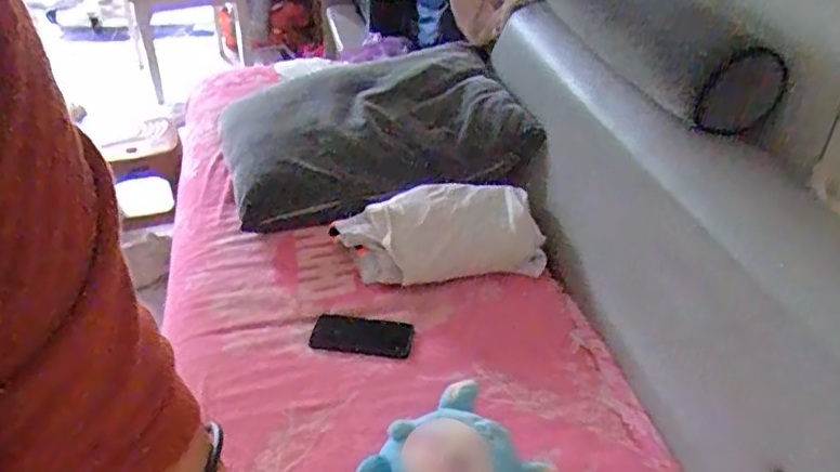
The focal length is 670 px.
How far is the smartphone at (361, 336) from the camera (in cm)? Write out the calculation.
Edges: (312, 330), (412, 342)
True span across the line of sight: about 16.0 cm
Span in the image = sqrt((412 - 312)^2 + (342 - 330)^2) = 101 px
Depth = focal length * true span / span in the image = 670 * 16.0 / 101 = 106.1 cm
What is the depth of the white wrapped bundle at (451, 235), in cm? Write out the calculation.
Edges: (337, 241), (538, 226)
True span across the line of sight: about 36.1 cm
Span in the image = sqrt((538 - 337)^2 + (241 - 226)^2) = 202 px
Depth = focal length * true span / span in the image = 670 * 36.1 / 202 = 119.7 cm
